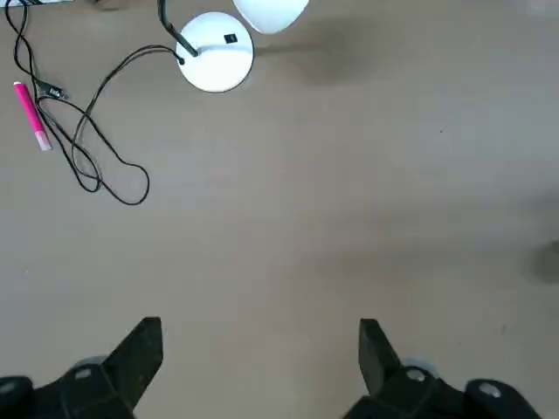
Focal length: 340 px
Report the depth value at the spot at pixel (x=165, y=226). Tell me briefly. Roughly 64.6 cm.
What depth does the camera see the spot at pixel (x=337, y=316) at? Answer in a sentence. That's 65.2 cm.
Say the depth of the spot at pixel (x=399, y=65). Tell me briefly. Close to 61.1 cm.
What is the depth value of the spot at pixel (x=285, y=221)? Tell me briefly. Somewhere near 63.9 cm.
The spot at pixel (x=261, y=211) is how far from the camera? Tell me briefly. Maybe 63.9 cm.
